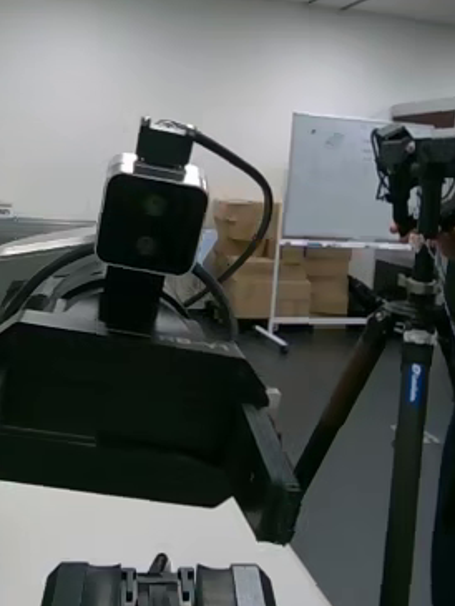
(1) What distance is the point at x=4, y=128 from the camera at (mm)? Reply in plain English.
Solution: The point at x=4, y=128 has a depth from the camera of 4469 mm.
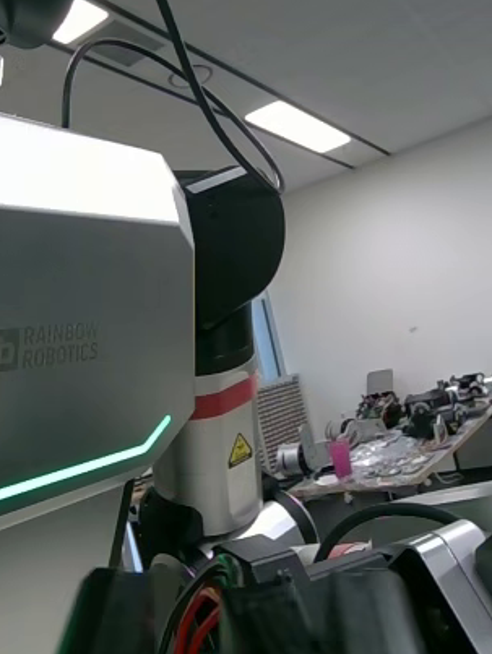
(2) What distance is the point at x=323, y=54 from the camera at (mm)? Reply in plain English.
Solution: The point at x=323, y=54 has a depth from the camera of 3296 mm.
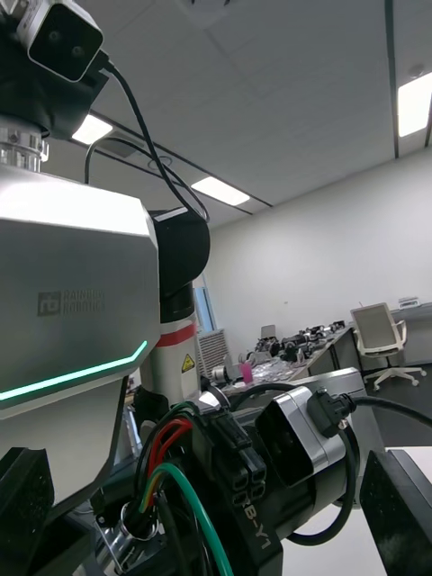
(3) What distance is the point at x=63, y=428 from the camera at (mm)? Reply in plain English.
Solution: The point at x=63, y=428 has a depth from the camera of 265 mm.
